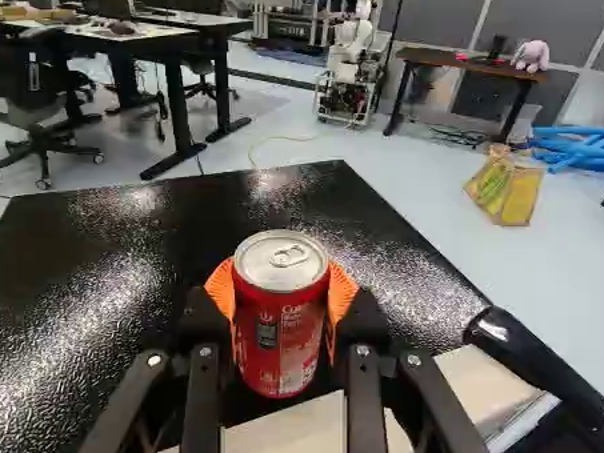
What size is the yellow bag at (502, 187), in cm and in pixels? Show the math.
Real span ≈ 37.2 cm
Opposite edges: (477, 173), (533, 204)
Span in the image = √((533 - 477)² + (204 - 173)²) = 64 px
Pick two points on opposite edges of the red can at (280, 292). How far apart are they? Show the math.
Real span ≈ 11.1 cm
Opposite edges: (280, 231), (280, 397)
Span in the image = 397 - 231 = 166 px
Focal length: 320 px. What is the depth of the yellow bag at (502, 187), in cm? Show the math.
Depth = focal length · real span / span in the image = 320 · 37.2 / 64 = 186.0 cm
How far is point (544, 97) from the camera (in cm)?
268.2
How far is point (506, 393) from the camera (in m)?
0.23
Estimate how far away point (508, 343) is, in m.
0.26
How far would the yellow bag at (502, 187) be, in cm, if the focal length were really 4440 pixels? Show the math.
Depth = focal length · real span / span in the image = 4440 · 37.2 / 64 = 2580.8 cm
